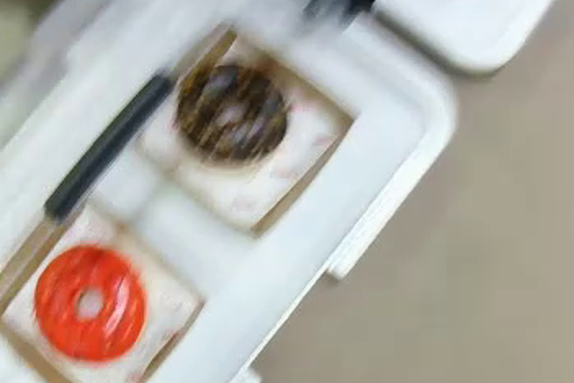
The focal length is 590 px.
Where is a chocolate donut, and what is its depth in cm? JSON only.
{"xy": [233, 112], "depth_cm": 46.0}
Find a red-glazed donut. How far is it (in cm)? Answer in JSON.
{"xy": [87, 267], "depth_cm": 44.8}
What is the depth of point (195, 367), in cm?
46.2
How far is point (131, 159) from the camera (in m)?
0.483
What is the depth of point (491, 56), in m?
0.472
